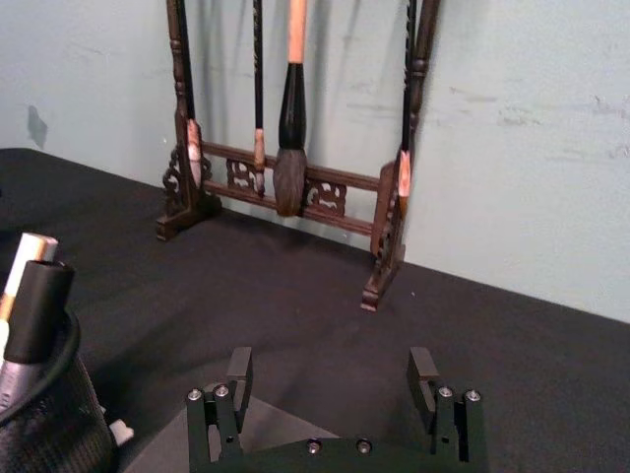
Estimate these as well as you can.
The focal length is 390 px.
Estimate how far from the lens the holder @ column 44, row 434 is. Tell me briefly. 162 millimetres or so.
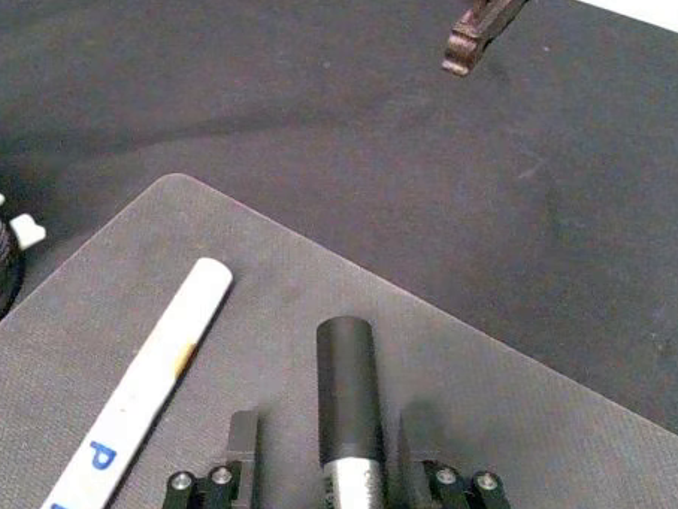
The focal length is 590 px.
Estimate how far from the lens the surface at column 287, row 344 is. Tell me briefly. 203 millimetres or so.
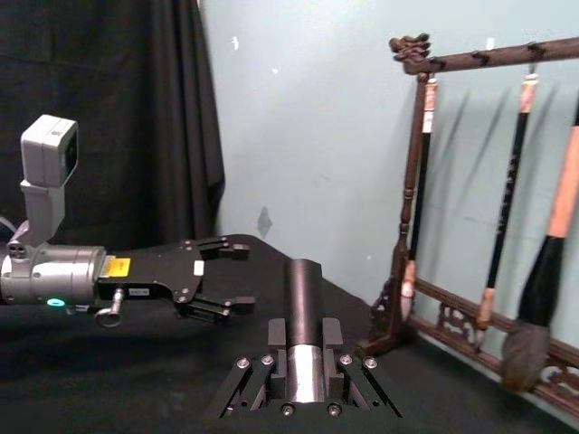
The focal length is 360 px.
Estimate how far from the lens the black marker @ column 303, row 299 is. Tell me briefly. 158 millimetres or so.
